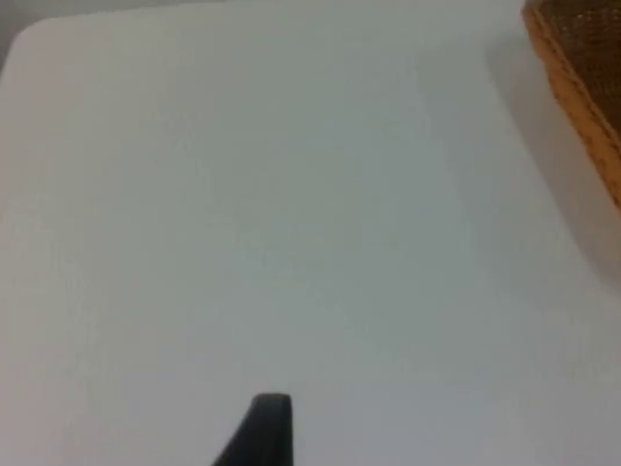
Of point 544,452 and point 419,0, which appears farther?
point 419,0

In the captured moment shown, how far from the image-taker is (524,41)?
658 millimetres

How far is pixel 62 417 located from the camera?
44.2cm

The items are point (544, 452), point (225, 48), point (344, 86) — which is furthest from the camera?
point (225, 48)

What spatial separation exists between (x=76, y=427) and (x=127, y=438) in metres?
0.034

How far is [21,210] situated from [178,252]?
141 mm

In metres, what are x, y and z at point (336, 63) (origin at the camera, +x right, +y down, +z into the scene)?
(0.024, -0.156, 0.661)

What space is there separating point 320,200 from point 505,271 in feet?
0.484

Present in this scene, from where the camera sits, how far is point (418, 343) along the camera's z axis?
1.497ft

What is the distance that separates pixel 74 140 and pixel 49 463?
296 mm

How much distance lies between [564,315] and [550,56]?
201 mm

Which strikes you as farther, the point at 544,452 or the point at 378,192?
the point at 378,192

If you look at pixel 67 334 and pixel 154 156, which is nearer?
pixel 67 334

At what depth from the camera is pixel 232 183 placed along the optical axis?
1.861 feet

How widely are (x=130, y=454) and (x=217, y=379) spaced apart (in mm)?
67

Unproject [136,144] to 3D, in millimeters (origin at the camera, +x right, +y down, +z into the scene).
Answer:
(-148, -75, 608)

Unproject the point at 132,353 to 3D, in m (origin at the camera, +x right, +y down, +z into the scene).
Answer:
(-0.117, 0.080, 0.469)

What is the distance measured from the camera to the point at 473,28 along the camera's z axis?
0.678 m

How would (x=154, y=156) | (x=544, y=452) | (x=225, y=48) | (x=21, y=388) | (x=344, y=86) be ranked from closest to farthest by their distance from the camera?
(x=544, y=452) → (x=21, y=388) → (x=154, y=156) → (x=344, y=86) → (x=225, y=48)

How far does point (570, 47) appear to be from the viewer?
0.611 metres

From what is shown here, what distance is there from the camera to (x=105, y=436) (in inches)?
16.96

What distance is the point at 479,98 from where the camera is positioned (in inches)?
24.05

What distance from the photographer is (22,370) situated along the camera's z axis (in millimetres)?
467
